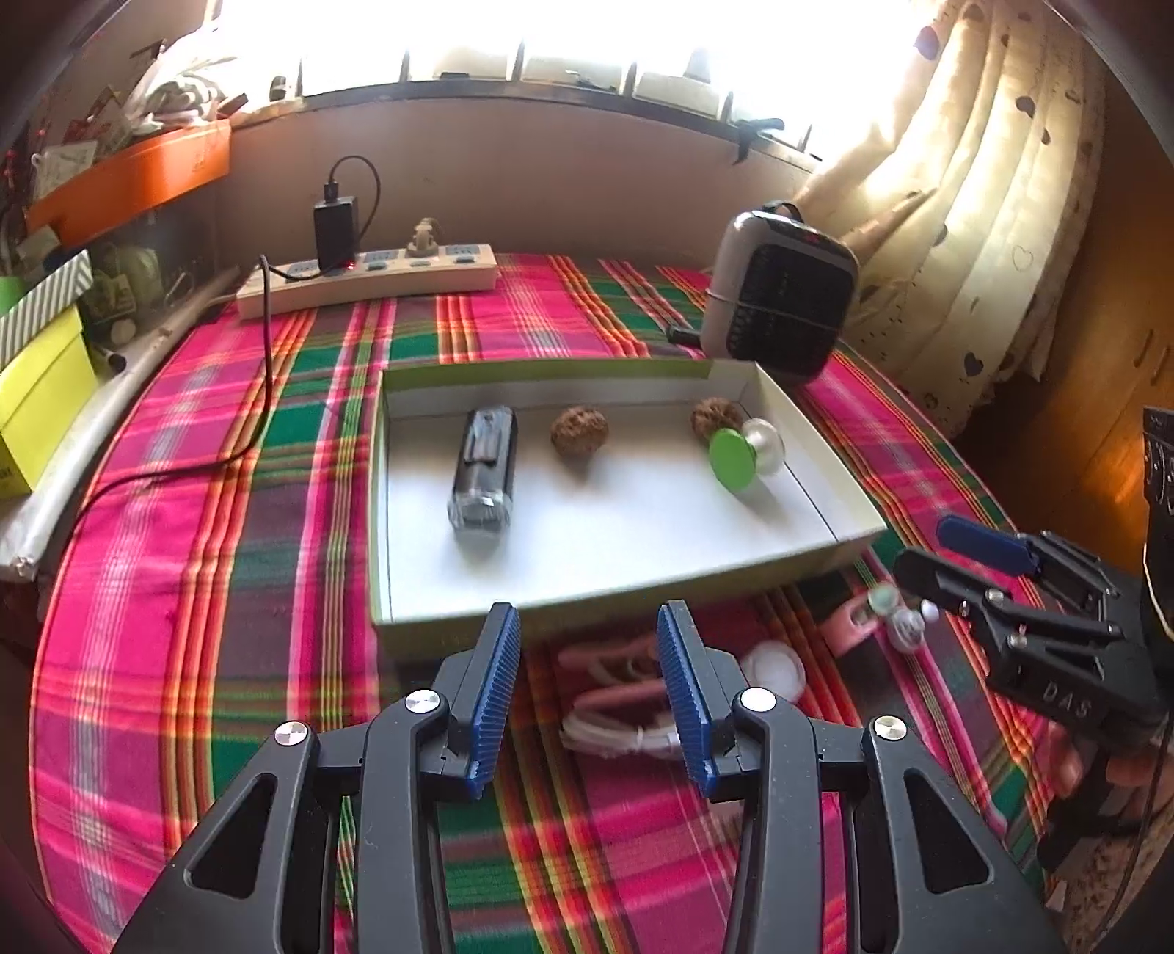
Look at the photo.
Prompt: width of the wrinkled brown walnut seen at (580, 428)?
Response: 0.030 m

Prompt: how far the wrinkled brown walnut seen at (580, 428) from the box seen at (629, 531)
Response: 0.057 m

